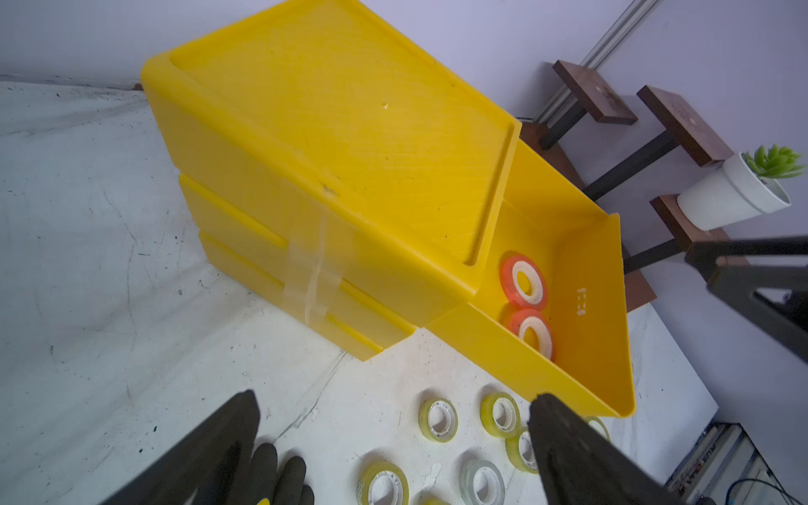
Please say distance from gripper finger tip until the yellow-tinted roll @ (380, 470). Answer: About 0.24 metres
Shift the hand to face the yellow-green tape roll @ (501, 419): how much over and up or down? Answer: Right by 0.13 metres, down by 0.26 metres
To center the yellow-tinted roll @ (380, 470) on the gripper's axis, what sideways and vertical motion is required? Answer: Left by 0.02 metres, down by 0.22 metres
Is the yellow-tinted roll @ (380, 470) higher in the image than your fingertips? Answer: No
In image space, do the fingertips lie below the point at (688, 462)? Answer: No
